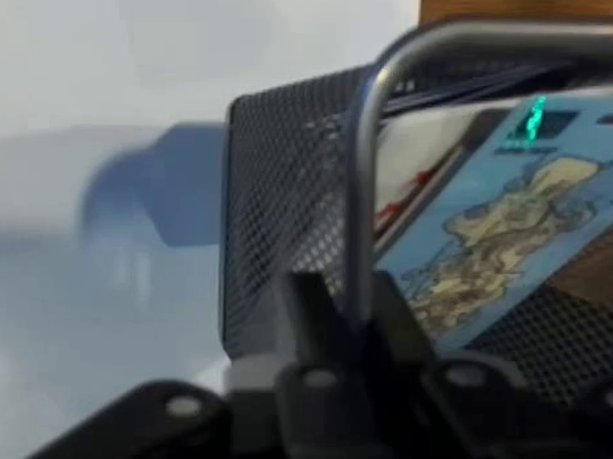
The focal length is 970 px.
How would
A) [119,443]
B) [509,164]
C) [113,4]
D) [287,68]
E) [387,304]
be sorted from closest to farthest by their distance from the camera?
[119,443] < [387,304] < [509,164] < [113,4] < [287,68]

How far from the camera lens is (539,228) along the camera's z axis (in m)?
0.205

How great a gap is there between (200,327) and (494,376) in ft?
0.598

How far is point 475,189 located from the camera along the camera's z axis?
0.622ft

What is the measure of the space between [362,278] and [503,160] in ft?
0.146

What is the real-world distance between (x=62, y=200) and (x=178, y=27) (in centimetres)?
6.1

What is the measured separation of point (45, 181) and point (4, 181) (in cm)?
1.2

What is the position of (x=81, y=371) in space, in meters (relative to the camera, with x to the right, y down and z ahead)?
(-0.069, 0.044, 0.291)

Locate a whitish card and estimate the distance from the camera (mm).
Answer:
[416, 142], 174 mm

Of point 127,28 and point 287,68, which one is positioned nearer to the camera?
point 127,28

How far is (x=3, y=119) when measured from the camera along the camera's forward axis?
10.35 inches

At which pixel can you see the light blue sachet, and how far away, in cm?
[580, 183], 19.5 cm

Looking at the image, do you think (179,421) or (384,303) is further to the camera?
(384,303)

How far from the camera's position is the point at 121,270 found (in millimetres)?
290

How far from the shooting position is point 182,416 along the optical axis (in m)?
0.117

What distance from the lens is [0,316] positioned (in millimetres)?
275

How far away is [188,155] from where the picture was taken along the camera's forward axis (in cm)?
29.2

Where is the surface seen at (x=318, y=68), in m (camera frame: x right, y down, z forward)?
(0.003, -0.051, 0.307)

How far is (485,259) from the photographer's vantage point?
0.211 m
